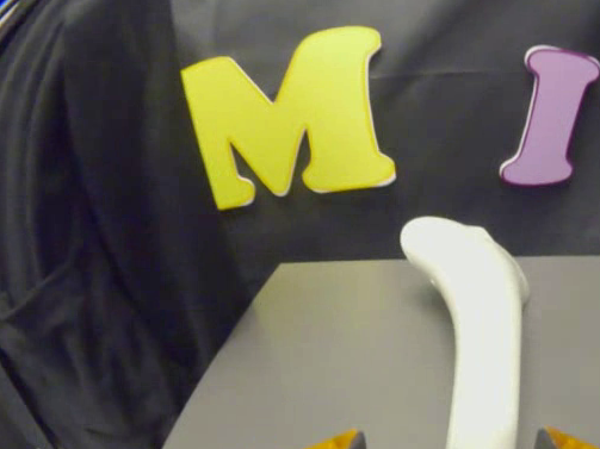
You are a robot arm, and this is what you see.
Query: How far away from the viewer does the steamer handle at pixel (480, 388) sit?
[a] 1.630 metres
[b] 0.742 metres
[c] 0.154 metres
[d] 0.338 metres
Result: c
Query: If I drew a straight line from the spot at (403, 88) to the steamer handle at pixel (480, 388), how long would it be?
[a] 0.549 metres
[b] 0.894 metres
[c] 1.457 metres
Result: a
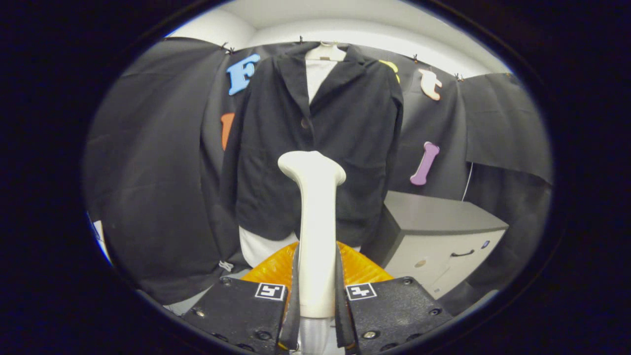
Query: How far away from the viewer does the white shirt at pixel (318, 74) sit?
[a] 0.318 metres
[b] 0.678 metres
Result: a
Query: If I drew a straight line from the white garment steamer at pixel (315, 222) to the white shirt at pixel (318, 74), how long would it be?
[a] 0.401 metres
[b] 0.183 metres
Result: a
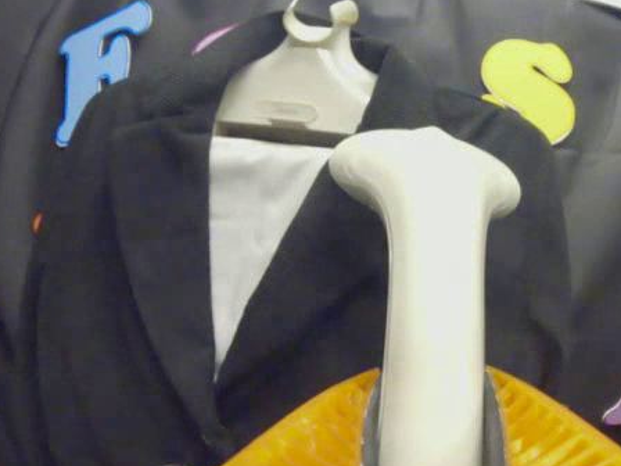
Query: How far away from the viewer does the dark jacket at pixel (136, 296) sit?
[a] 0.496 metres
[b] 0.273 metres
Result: b
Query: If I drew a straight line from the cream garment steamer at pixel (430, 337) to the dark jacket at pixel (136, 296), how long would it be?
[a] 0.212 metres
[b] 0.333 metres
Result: a
